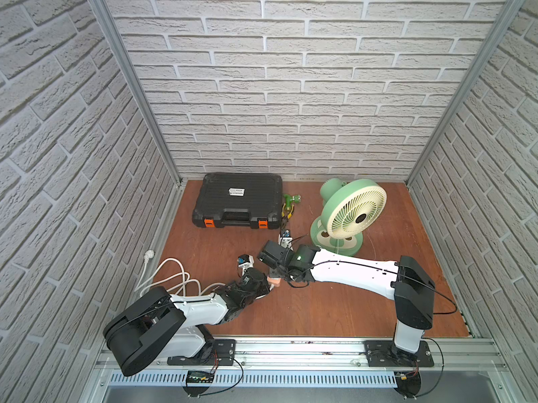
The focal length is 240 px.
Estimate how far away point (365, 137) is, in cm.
107.5
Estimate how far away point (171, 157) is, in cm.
114.5
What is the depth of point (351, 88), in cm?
90.7
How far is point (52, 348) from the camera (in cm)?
59.2
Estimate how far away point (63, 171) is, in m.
0.60
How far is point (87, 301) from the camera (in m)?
0.69
